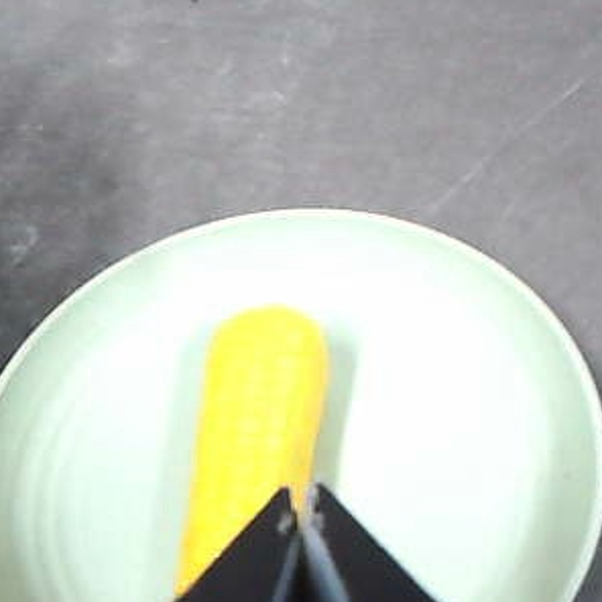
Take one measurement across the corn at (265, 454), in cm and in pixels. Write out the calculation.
Actual span ~ 3.7 cm
Endpoints: (194, 445), (313, 461)
Span in pixels = sqrt((313 - 194)**2 + (461 - 445)**2) = 120 px
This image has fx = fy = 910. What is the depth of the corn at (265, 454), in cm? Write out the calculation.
Depth = focal length * actual span / span in pixels = 910 * 3.7 / 120 = 28.1 cm
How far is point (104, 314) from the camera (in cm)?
33.8
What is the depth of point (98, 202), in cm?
40.7
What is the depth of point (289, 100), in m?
0.437
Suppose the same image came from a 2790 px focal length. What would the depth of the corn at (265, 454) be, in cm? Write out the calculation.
Depth = focal length * actual span / span in pixels = 2790 * 3.7 / 120 = 86.0 cm
